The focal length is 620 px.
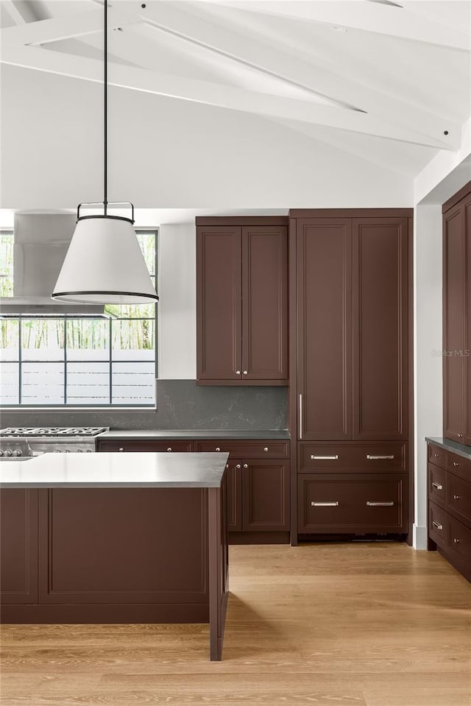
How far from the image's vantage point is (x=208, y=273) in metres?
5.28

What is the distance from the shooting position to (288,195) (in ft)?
16.8

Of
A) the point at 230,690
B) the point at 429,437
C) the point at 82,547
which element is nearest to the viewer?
the point at 230,690

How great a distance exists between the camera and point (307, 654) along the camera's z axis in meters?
3.11

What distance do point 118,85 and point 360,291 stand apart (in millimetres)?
2409

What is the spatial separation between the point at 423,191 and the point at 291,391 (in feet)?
6.17

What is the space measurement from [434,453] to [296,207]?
7.31ft

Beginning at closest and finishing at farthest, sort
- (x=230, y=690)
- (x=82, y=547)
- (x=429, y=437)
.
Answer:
1. (x=230, y=690)
2. (x=82, y=547)
3. (x=429, y=437)

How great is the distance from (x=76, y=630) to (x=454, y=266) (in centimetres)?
358

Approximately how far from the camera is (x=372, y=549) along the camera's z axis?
4926 millimetres

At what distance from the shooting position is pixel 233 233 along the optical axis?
5.30 meters

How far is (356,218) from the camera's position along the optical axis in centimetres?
510

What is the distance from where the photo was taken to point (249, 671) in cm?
294

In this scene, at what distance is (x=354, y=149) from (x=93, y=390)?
322cm

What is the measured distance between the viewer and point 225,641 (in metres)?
3.26

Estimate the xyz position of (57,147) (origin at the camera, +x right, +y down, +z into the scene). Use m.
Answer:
(-1.46, -1.69, 5.13)

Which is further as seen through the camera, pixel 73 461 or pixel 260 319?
pixel 260 319

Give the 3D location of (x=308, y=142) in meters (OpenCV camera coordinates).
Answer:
(0.60, -1.73, 5.13)

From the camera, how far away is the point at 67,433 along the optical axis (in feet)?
16.9

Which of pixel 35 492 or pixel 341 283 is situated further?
pixel 341 283

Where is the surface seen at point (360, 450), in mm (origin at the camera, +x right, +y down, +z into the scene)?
(1025, 799, 5090)

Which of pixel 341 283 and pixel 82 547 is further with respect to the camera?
pixel 341 283

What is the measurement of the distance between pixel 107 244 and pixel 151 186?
2.32 metres
